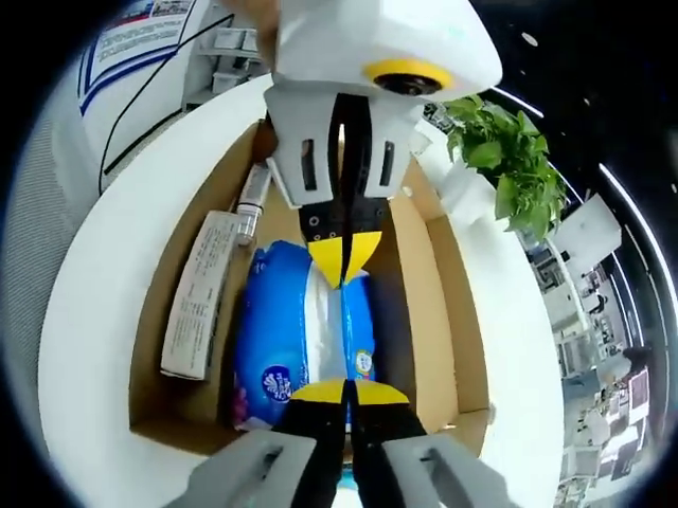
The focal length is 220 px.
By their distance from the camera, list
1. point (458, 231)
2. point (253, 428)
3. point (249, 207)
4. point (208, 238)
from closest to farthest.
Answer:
point (253, 428) → point (208, 238) → point (249, 207) → point (458, 231)

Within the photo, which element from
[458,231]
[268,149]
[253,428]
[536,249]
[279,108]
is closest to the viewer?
[279,108]

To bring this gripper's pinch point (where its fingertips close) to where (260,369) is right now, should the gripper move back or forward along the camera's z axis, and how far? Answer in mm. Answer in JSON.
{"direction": "back", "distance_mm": 18}

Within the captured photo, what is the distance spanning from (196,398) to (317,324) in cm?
11.6

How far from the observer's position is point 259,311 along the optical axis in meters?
0.130

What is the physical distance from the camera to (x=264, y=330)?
123 millimetres

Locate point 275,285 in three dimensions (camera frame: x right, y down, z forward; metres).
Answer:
(-0.048, 0.007, 0.142)

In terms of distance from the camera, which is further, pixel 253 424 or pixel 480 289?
pixel 480 289

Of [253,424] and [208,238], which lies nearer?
[253,424]

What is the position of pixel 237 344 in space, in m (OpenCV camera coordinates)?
(-0.069, 0.044, 0.122)

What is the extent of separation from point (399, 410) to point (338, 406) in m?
0.024

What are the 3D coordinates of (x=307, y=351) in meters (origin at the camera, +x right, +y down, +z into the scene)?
(-0.025, 0.047, 0.127)

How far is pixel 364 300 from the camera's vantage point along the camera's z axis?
171mm

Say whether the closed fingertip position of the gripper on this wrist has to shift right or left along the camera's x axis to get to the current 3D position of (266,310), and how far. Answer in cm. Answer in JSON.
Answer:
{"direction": "left", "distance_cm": 6.2}

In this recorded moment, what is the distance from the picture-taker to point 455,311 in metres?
0.266

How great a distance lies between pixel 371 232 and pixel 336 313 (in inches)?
2.33

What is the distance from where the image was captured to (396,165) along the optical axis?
0.114 metres

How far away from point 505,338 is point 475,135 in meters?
0.422

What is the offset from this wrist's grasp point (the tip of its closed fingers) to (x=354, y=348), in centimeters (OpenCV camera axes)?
(-0.8, -0.6, 1.5)

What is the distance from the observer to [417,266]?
0.214 metres

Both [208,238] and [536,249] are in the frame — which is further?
[536,249]

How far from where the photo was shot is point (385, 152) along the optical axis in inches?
4.31

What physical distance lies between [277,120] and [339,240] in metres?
0.075

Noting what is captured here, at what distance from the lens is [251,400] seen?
102 millimetres

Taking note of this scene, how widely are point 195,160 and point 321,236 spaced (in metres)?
0.269

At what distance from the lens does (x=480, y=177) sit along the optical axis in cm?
38.1

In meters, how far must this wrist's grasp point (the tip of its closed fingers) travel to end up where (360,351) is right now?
0.018
